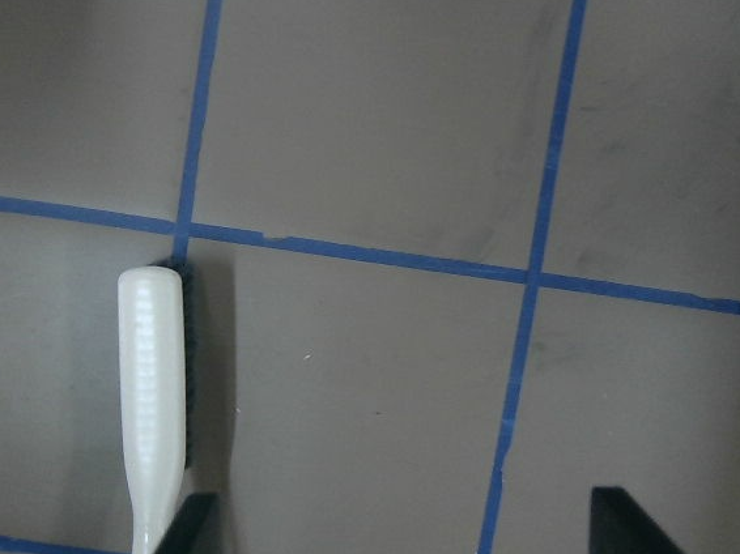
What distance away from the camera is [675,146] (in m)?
0.419

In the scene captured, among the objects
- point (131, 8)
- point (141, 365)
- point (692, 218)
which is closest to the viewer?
point (141, 365)

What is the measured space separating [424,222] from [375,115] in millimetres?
80

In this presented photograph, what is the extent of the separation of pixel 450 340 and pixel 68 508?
294 mm

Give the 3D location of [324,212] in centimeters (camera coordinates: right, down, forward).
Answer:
(-3.1, -4.4, 41.3)

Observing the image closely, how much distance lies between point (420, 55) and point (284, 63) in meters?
0.091

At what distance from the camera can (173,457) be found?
0.372 metres

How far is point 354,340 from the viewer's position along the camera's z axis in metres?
0.420

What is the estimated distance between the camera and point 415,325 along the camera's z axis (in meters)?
0.421

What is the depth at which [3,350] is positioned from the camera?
41.2 cm

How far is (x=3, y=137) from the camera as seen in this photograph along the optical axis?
0.401 meters

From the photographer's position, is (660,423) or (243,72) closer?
(243,72)

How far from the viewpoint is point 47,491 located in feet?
1.377

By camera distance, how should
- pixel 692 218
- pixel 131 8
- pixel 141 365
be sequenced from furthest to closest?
pixel 692 218 > pixel 131 8 > pixel 141 365

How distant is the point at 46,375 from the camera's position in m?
0.414

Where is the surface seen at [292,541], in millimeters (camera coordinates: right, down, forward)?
(-55, 189, 429)

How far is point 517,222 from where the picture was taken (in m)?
0.419

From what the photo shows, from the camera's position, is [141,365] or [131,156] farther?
[131,156]

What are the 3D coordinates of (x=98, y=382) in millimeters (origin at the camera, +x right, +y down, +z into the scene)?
(-188, 73, 416)

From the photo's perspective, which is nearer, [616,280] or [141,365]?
[141,365]

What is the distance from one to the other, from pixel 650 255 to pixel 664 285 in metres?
0.024

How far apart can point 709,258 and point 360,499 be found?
0.981 ft

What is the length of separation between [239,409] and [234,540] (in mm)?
95
